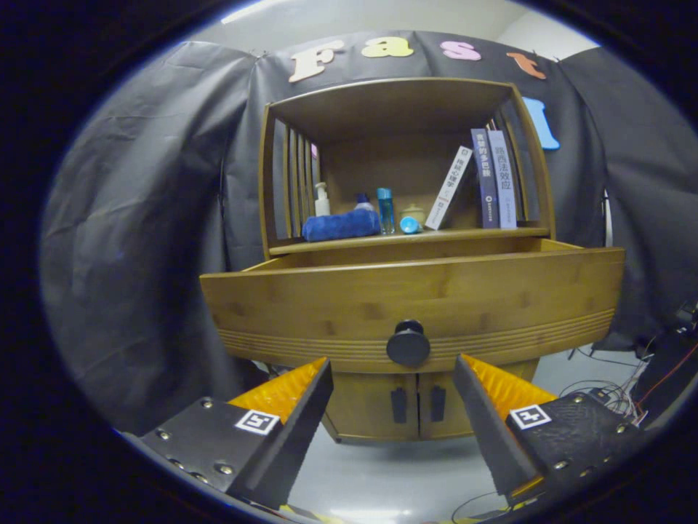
Give me the range from the camera to the cabinet near (406, 240). Report lengths in cm. Reply in plain English.
From where the picture was taken, the cabinet near (406, 240) is about 39.0 centimeters away.
What's the distance between the spot near (475, 234) and the cabinet near (406, 240)? Report lengths in cm. Reply in plain English.
Between the spot near (475, 234) and the cabinet near (406, 240), the distance is 12.1 centimeters.
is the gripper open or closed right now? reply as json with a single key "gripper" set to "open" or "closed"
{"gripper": "open"}
Is the spot at pixel (419, 135) set back farther from the camera than the spot at pixel (448, 125)? Return a boolean.
true
quick check: the drawer near (410, 306) or the spot near (475, 234) closer to cam? Reply in plain English.
When the drawer near (410, 306) and the spot near (475, 234) are compared by distance to the camera, the closer is the drawer.
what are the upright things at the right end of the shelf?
they're books.
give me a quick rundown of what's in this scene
a wooden cabinet stands in front of black sheeting, with colorful letters stuck up above it. its shelf holds some books, a few bottles and a blue cloth, and the drawer below is pulled out. two gripper fingers with orange inner parts and square markers reach in from the bottom.
